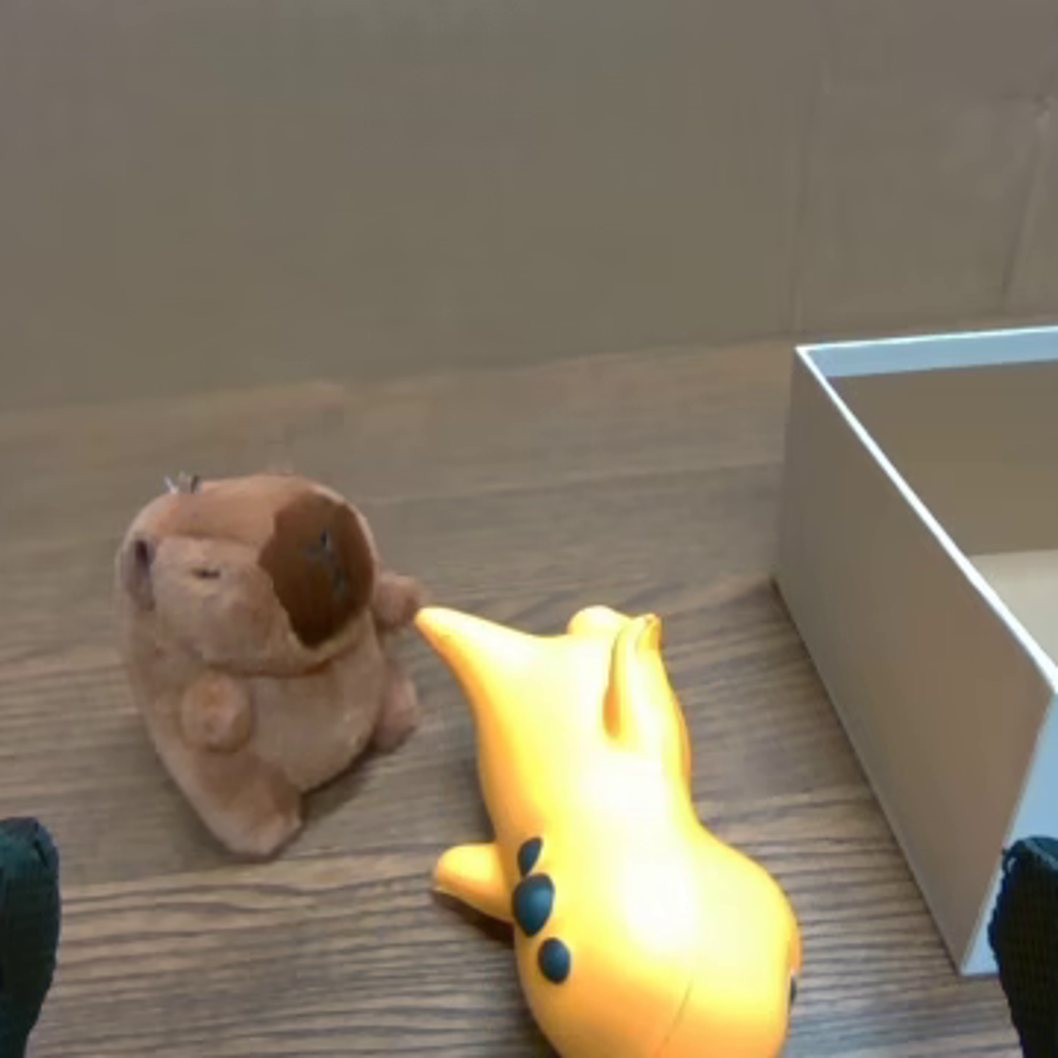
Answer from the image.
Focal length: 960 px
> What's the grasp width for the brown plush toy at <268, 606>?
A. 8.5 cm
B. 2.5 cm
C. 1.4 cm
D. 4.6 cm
A
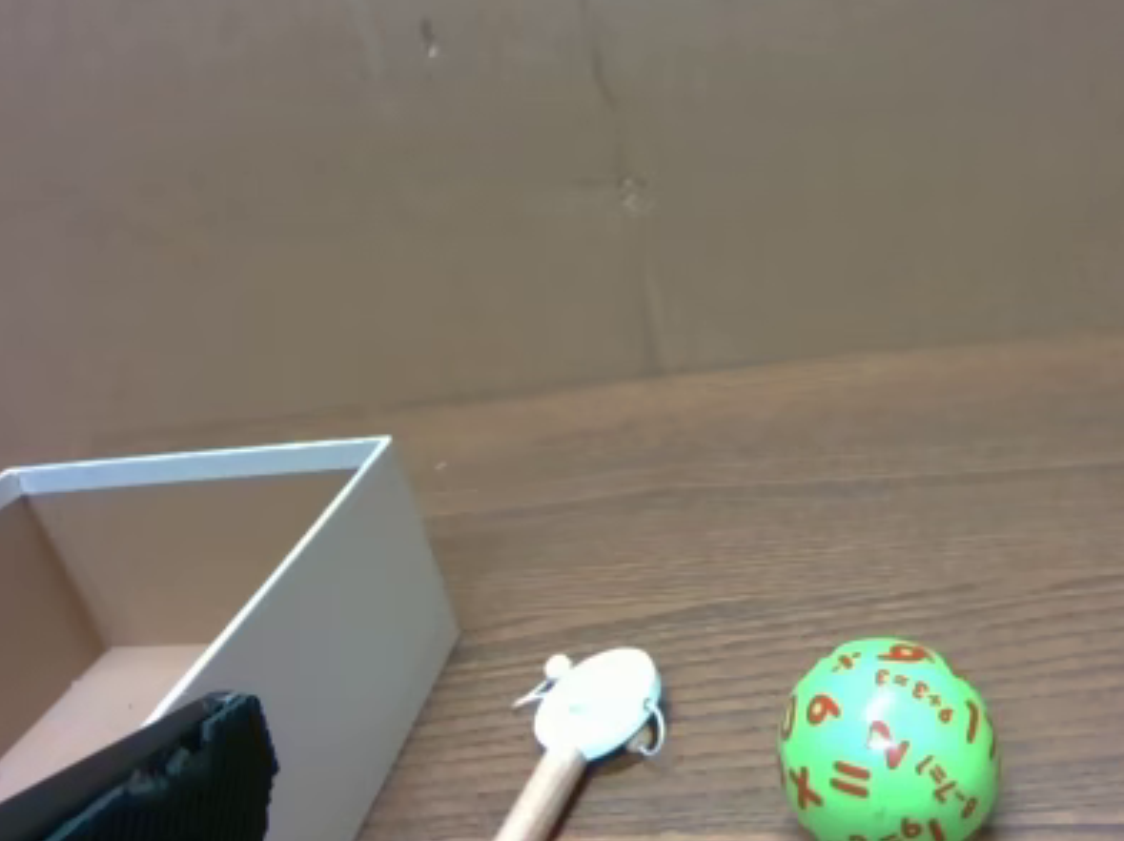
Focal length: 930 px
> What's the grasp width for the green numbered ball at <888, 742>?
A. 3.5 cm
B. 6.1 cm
B
